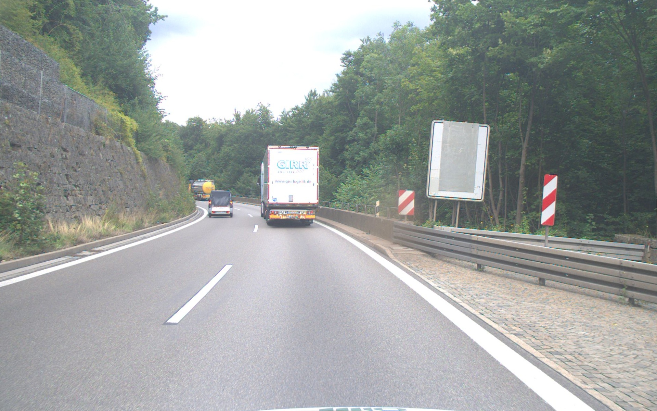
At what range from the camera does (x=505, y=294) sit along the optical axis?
9.76m

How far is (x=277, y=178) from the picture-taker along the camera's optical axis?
26715mm

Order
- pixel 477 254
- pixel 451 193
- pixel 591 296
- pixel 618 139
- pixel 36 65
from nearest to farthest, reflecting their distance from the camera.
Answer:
1. pixel 591 296
2. pixel 477 254
3. pixel 451 193
4. pixel 36 65
5. pixel 618 139

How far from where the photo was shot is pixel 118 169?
2493 centimetres

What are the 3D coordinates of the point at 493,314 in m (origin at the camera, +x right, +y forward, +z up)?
(2.22, 7.64, -1.47)

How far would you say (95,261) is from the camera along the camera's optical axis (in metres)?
13.7

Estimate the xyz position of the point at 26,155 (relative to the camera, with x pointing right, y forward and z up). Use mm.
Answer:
(-8619, 15513, 1253)

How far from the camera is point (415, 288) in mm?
9705

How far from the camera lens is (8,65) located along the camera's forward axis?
57.1 ft

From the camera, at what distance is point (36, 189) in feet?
45.5

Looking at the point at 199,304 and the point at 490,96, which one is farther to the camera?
the point at 490,96

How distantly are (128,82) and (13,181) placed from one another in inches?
805

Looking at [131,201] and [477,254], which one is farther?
[131,201]

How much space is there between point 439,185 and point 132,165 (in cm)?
1634

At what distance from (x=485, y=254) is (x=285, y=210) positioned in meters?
18.5

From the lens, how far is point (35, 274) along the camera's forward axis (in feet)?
36.8

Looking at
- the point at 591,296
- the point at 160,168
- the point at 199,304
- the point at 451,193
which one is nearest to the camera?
the point at 199,304

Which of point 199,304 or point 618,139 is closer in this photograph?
point 199,304

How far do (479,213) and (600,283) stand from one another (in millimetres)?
17986

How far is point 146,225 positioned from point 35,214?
11543mm

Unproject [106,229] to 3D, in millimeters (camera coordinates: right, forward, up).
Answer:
(-8105, 19661, -930)

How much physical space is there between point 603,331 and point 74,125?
68.3 ft

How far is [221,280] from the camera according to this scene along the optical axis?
34.4ft
